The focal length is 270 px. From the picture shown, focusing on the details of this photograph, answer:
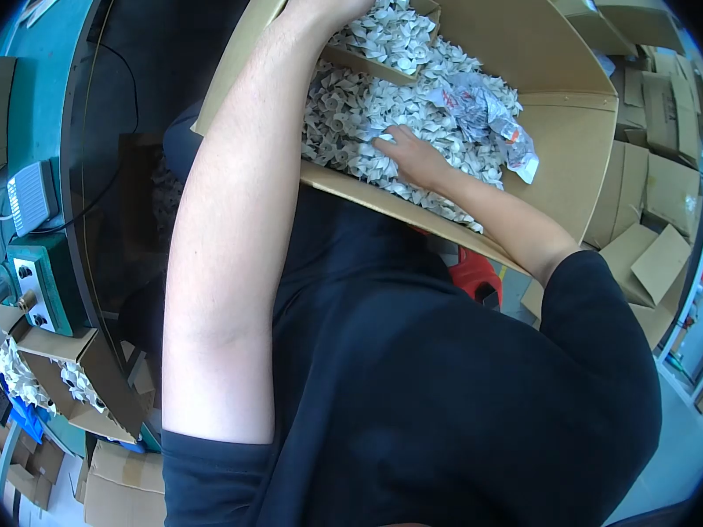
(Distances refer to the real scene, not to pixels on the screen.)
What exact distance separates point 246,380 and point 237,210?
0.387ft

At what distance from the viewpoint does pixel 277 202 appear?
17.2cm

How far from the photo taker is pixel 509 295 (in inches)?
52.51

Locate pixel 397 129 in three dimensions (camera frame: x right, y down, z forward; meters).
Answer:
(0.082, -0.235, 0.429)

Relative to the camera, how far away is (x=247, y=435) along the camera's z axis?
153 mm

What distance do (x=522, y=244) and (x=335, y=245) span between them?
0.267m

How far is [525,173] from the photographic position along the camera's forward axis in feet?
1.481

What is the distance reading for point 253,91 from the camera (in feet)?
0.471

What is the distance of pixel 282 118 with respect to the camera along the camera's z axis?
0.156 meters

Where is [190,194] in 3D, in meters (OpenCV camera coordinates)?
(-0.105, -0.046, 0.150)

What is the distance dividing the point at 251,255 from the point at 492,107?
493 mm

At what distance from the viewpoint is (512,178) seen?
1.714 feet

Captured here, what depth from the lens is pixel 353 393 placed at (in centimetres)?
20.1

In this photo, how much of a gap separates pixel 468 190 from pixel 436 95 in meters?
0.214

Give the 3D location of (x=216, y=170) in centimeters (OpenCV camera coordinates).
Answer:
(-8.4, -5.9, 14.8)

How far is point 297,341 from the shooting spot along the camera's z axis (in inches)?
12.75
